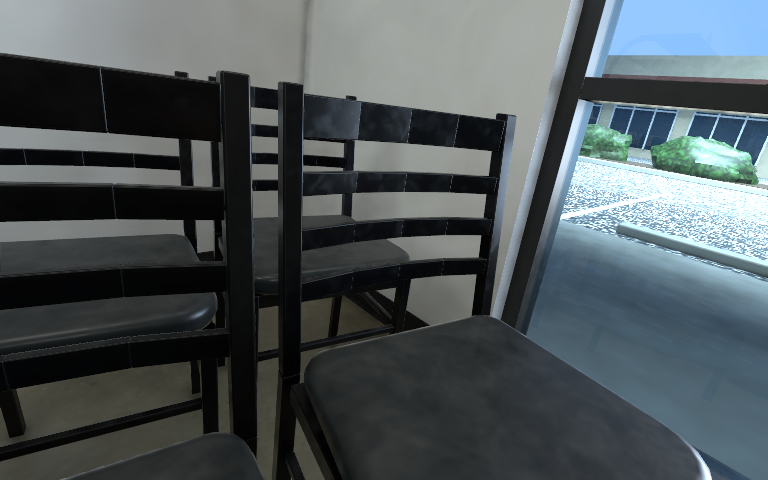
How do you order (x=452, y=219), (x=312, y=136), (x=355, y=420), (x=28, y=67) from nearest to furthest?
(x=28, y=67), (x=355, y=420), (x=312, y=136), (x=452, y=219)

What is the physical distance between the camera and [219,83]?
0.325 m

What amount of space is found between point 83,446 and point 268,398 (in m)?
0.402

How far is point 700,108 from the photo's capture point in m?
0.761

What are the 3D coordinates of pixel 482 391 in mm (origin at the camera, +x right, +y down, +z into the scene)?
(121, 186, 472)

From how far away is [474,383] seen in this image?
48.4 cm

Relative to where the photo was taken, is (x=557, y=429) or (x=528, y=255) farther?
(x=528, y=255)

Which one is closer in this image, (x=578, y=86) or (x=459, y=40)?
(x=578, y=86)

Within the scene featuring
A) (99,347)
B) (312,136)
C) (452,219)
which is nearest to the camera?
(99,347)

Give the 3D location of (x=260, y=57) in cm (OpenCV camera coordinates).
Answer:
(-49.2, -72.7, 152.8)

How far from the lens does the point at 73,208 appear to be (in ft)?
1.010

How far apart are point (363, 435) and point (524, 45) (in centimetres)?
94.7

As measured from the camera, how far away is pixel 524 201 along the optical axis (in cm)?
102.0

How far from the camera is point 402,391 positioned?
45.4 cm

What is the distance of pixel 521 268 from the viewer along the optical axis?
1094 millimetres

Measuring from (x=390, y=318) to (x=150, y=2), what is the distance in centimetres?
127.2

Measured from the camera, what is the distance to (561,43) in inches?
34.81

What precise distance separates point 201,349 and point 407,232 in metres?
0.330

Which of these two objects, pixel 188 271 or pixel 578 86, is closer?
pixel 188 271

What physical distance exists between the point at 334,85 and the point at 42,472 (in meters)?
1.409

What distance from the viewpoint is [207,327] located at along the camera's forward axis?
606mm

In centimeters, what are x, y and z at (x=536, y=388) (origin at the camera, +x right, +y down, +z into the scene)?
(19.5, 19.0, 49.0)

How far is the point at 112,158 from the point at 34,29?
0.702 m
